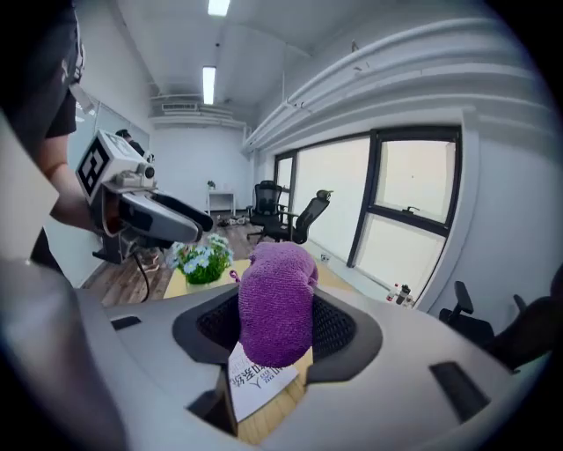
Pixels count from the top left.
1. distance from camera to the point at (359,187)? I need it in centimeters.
148 centimeters
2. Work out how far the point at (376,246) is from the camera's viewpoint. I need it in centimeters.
134 centimeters
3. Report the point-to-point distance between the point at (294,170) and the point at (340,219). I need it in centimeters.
148 centimeters
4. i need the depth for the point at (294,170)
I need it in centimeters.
267 centimeters
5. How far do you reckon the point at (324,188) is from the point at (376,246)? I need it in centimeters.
116 centimeters
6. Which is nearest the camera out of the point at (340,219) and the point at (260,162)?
The point at (340,219)
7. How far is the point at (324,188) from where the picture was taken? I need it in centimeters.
205 centimeters
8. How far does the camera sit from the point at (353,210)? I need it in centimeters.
160 centimeters
